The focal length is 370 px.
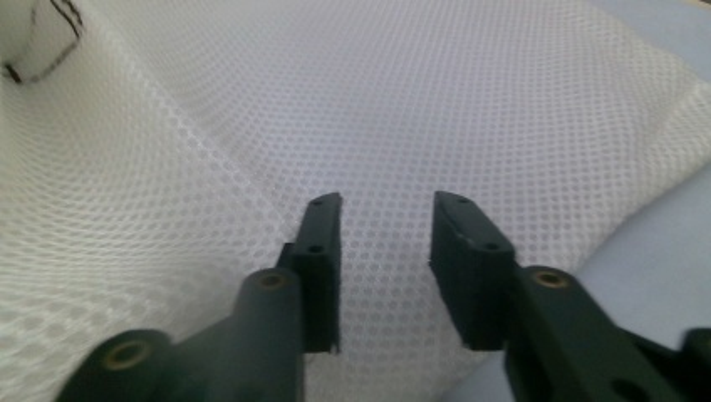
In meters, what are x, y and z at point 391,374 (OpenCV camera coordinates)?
(0.010, 0.047, 0.098)

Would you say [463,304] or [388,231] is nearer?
[463,304]

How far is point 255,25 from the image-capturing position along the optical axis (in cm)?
21.6

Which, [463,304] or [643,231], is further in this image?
[643,231]

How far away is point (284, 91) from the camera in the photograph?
0.19 meters

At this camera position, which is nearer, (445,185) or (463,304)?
(463,304)

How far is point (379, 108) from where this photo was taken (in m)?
0.19

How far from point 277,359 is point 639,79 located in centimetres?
22.8

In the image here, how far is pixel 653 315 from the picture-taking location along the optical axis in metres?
0.13

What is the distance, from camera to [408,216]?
14.4 centimetres

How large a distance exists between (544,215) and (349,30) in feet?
0.51

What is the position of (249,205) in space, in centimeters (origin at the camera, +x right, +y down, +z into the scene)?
(-3.7, 0.2, 12.6)

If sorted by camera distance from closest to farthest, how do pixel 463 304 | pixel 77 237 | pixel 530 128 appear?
1. pixel 463 304
2. pixel 77 237
3. pixel 530 128

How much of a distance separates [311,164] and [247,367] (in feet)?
0.40

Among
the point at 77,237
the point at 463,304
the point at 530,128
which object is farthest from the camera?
the point at 530,128

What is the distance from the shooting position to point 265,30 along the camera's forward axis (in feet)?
0.71

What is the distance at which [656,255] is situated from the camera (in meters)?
0.14

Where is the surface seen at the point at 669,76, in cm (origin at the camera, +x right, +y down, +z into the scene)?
(16.6, -6.6, 19.1)

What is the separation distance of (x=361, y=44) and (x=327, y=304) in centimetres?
17.8

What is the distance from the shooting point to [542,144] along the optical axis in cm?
17.3

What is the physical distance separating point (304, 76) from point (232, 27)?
5.9 centimetres

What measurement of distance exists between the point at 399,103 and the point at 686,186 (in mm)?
141

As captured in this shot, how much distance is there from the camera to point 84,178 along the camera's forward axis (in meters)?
0.15
